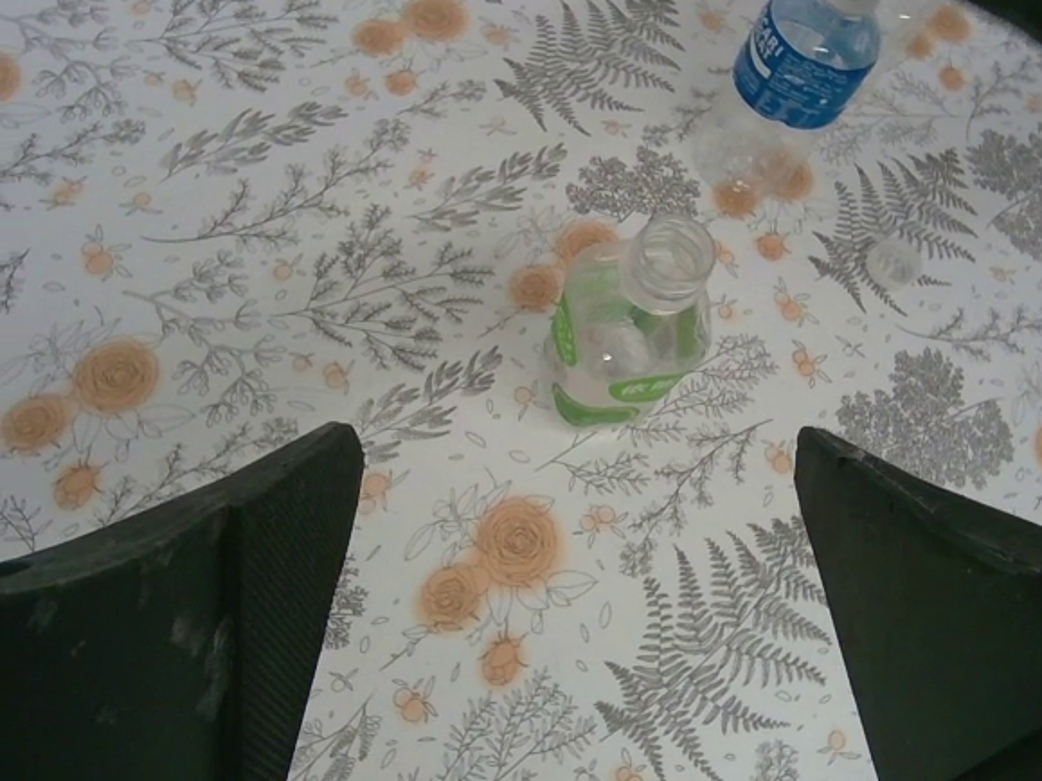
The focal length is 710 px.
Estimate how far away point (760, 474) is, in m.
0.39
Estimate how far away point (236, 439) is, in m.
0.36
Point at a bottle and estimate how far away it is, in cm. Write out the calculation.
Location: (810, 51)
Edges: (751, 33), (854, 93)
Span in the image = √((854 - 751)² + (93 - 33)²) = 119 px
Real span ≈ 6.1 cm
Distance from the camera = focal length × real span / span in the image = 710 × 6.1 / 119 = 36.4 cm
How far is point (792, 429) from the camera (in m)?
0.41
